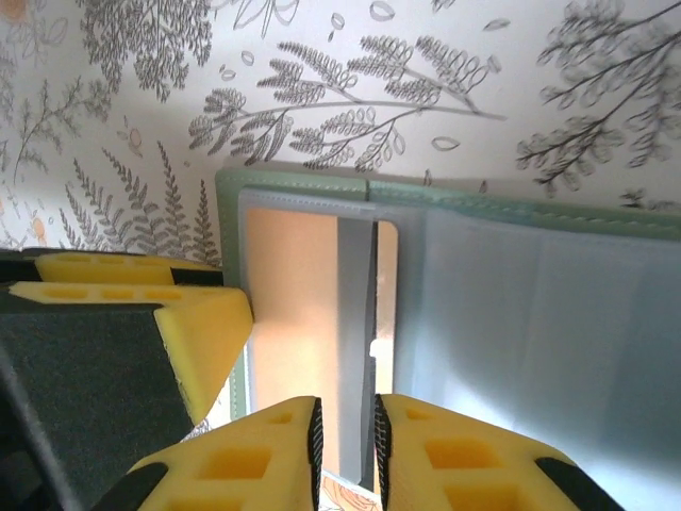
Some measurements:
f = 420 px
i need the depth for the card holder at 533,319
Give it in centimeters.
9.5 cm
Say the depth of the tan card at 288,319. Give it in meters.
0.138 m
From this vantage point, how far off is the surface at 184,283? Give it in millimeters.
151 mm
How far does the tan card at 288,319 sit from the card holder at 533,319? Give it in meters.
0.076 m
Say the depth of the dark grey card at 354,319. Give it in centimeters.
12.4 cm
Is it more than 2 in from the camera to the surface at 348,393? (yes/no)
yes
